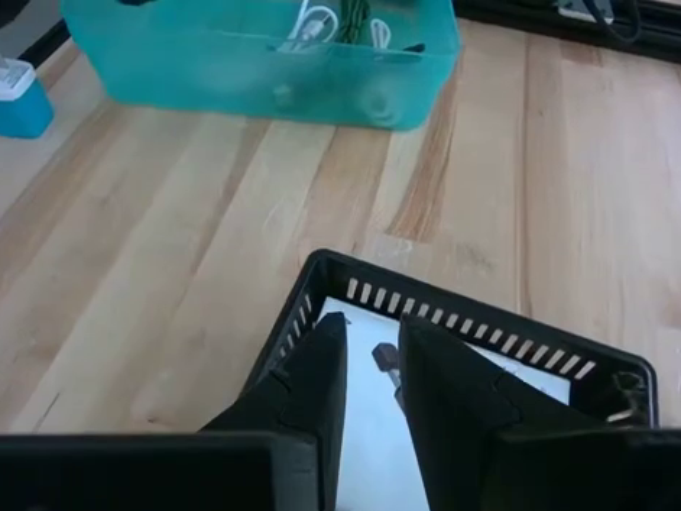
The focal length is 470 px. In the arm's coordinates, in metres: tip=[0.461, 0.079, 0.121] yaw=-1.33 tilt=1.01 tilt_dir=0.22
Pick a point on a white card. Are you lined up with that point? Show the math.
White card: pixel (367, 433)
Where the gripper would land if lowered straight down: (353, 449)
Gap right in the image ≈ 0.007 m
Gap up in the image ≈ 0.007 m
Image right, in the arm's axes = (cos(yaw), sin(yaw)) = (cos(-1.33), sin(-1.33)) = (0.238, -0.971)
Image up, in the arm's axes = (-sin(yaw), cos(yaw)) = (0.971, 0.238)
Move = gap right × image right + gap up × image up = 0.007 × (0.238, -0.971) + 0.007 × (0.971, 0.238) = (0.008, -0.005) m
Goal = tip + move = (0.461, 0.079) + (0.008, -0.005) = (0.469, 0.074) m
Distance to move = √(0.008² + (-0.005)²) = 0.009 m
Lined up (within 0.02 m)? 0.009 < 0.02, so yes
